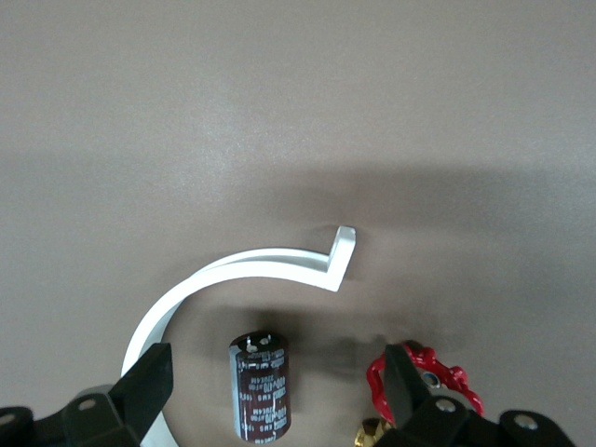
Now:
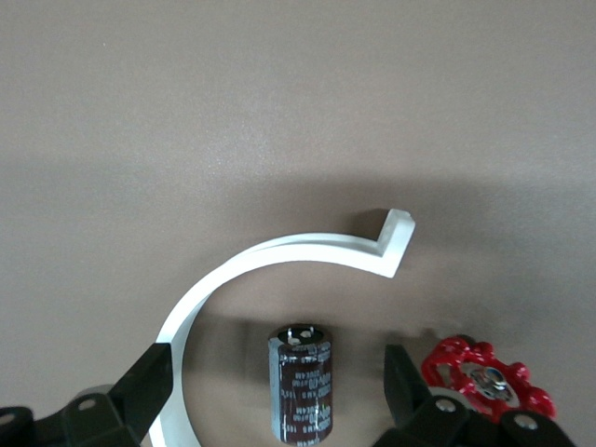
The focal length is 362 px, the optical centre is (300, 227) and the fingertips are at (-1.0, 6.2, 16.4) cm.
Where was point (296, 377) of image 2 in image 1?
[252, 382]
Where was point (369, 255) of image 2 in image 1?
[316, 271]
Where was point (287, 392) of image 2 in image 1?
[244, 395]
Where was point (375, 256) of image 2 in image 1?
[322, 272]
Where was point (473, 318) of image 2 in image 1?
[420, 324]
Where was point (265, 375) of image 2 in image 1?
[232, 378]
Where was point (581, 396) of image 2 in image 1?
[517, 395]
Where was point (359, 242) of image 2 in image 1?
[312, 257]
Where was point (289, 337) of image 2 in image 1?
[248, 345]
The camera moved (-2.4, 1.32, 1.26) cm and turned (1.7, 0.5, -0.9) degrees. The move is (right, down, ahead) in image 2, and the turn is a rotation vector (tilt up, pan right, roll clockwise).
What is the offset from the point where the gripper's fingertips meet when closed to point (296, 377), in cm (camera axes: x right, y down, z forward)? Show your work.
Same point in image 1: (252, 382)
Lens distortion: small
Without the rotation = (252, 382) rotated by (-1.7, -0.5, 0.9) degrees = (246, 394)
Parallax in x = 246 - 296 = -50 px
Pixels from centre = 246 - 300 = -54 px
Depth = (focal length * move right - pixels from centre * move ahead) / parallax = (362 * (-2.4) - (-54) * 1.26) / (-50) = (-868.8 - (-68.04)) / (-50) = -800.76 / (-50) = 16.0 cm
Right of the camera = (x - centre x) * depth / focal length = (296 - 300) * 16.0 / 362 = -0.2 cm
Down from the camera = (y - centre y) * depth / focal length = (377 - 227) * 16.0 / 362 = 6.6 cm
Offset = (right, down, depth) - fingertips = (-0.2, 6.6, 16.0) - (-1.0, 6.2, 16.4) = (0.8, 0.4, -0.4) cm
Between the fingers? yes
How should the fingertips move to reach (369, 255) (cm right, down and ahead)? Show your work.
Same point in image 1: (316, 271)
Lens distortion: small
Without the rotation = (316, 271) rotated by (-1.7, -0.5, 0.9) degrees = (312, 282)
Parallax in x = 312 - 369 = -57 px
Pixels from centre = 312 - 300 = 12 px
Depth = (focal length * move right - pixels from centre * move ahead) / parallax = (362 * (-2.4) - 12 * 1.26) / (-57) = (-868.8 - 15.12) / (-57) = -883.92 / (-57) = 15.5 cm
Right of the camera = (x - centre x) * depth / focal length = (369 - 300) * 15.5 / 362 = 3.0 cm
Down from the camera = (y - centre y) * depth / focal length = (255 - 227) * 15.5 / 362 = 1.2 cm
Offset = (right, down, depth) - fingertips = (3.0, 1.2, 15.5) - (-1.0, 6.2, 16.4) = (4.0, -5.0, -0.9) cm
Between the fingers? no
